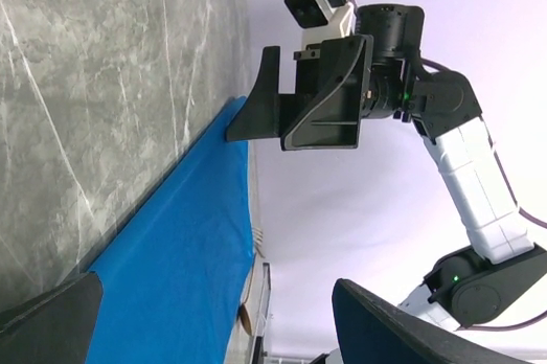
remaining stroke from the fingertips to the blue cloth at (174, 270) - 8 cm.
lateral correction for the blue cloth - Left by 3 cm.
